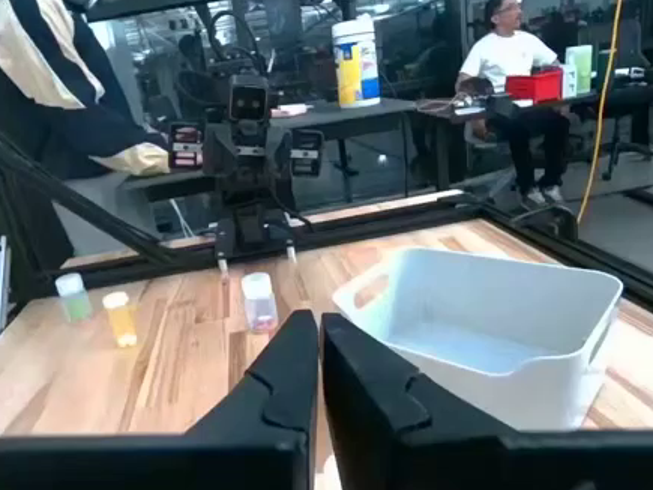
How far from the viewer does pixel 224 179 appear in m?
0.716

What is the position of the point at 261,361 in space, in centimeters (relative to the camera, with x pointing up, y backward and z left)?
(-1.9, -7.7, 1.1)

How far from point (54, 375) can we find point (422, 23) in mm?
3012

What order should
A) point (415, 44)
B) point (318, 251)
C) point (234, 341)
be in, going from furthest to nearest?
1. point (415, 44)
2. point (318, 251)
3. point (234, 341)

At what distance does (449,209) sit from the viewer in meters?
0.879

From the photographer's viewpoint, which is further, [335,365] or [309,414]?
[335,365]

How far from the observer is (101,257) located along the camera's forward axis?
0.830m

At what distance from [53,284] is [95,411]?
391 mm

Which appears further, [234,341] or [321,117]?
[321,117]

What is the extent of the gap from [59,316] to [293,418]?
71.0cm

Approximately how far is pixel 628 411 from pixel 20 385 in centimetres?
57.8

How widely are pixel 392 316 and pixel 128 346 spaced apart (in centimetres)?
31.1

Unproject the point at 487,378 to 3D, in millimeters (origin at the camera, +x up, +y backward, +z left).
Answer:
(-89, -336, -106)

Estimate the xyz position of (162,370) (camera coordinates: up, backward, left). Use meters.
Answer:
(-0.133, -0.499, 0.174)

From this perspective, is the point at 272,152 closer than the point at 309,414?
No

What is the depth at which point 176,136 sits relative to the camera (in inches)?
22.02

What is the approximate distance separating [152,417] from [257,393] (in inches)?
16.30

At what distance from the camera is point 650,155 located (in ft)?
11.788

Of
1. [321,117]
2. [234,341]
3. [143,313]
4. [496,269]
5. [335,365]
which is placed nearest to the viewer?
[335,365]

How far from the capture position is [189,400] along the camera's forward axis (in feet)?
1.464

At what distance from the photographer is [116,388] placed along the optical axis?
475mm

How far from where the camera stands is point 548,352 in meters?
0.443

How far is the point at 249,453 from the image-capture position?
34 millimetres
